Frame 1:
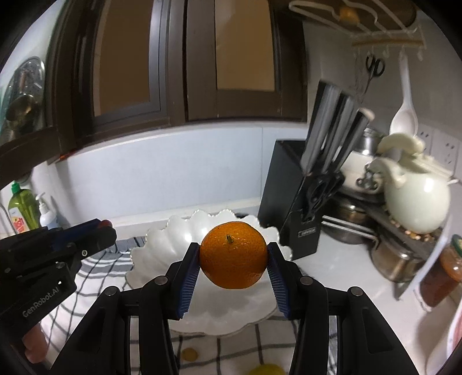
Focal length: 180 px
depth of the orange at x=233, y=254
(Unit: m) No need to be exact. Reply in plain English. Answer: Around 0.10 m.
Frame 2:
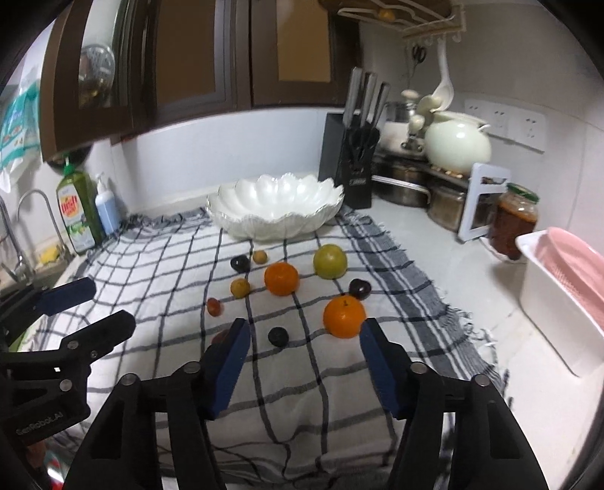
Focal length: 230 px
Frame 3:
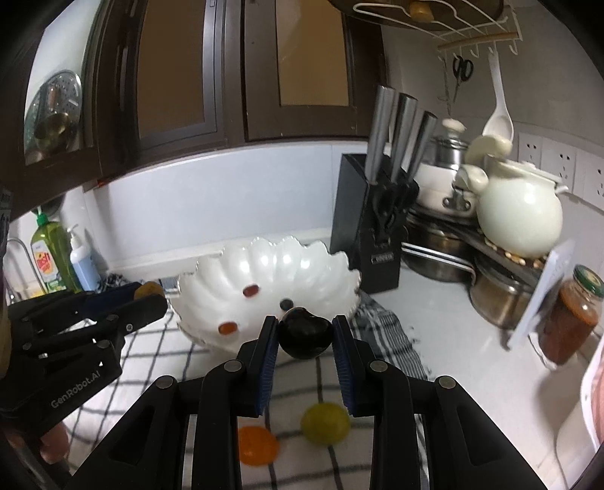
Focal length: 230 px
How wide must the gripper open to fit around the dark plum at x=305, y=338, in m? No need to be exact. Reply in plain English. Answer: That'd be about 0.03 m.
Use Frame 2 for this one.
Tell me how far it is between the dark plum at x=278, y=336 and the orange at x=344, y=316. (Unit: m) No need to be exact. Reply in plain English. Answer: Close to 0.07 m.
